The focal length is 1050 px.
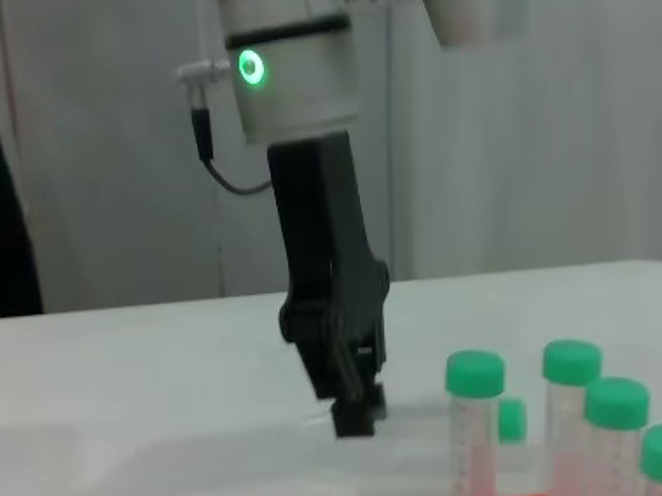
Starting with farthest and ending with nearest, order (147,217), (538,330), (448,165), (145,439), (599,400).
(147,217), (448,165), (538,330), (145,439), (599,400)

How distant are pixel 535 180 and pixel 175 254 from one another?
0.884 m

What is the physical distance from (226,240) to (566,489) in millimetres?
1738

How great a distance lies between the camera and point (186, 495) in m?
0.549

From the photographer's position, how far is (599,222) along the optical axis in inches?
50.93

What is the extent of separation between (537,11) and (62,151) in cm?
101.6

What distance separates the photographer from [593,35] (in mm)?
1265

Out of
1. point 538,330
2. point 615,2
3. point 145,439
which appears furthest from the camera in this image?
point 615,2

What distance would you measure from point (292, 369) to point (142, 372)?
0.325 ft

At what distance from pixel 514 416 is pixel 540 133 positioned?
2.845 feet

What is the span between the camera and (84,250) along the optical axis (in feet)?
6.862

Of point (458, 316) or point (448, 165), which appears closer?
point (458, 316)

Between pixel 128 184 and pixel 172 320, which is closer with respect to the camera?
pixel 172 320

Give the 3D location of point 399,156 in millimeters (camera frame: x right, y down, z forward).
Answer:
(129, -174, 2005)

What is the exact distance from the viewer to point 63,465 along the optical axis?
58.2cm

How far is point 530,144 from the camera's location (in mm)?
1457

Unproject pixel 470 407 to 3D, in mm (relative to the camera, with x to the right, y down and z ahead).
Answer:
(51, 58, 382)

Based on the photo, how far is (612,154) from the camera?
1.249m

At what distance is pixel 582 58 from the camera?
4.246 ft

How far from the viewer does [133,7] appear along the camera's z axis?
1.968 m

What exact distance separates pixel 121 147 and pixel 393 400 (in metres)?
1.476

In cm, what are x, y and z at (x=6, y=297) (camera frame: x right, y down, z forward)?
(-39.2, 6.1, 130.1)

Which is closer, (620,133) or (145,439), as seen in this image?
(145,439)
